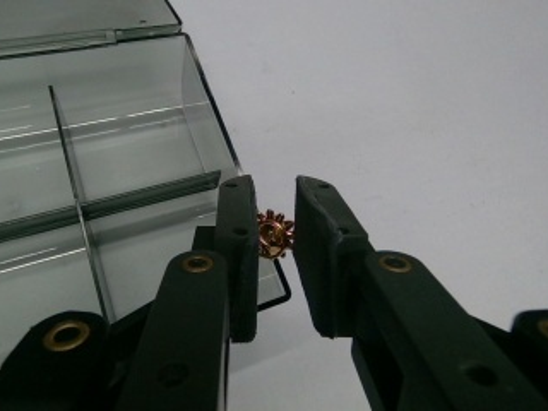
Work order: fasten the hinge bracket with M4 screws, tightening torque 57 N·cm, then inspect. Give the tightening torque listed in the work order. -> 57 N·cm
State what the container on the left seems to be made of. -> It seems to be made of clear, rigid plastic.
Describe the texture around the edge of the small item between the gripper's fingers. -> Its edge is bumpy, with many small tooth-like projections all around.
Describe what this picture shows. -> A black two-fingered gripper is positioned around a small copper-coloured, gear-like item, beside an open clear container with compartments on a pale surface.
Work out how far point [499, 249] is from the camera's viewpoint. -> 21.6 cm
At what distance from the camera does the box at pixel [134, 110] appear? -> 18.6 cm
What's the camera's distance to point [151, 91]? -> 19.3 cm
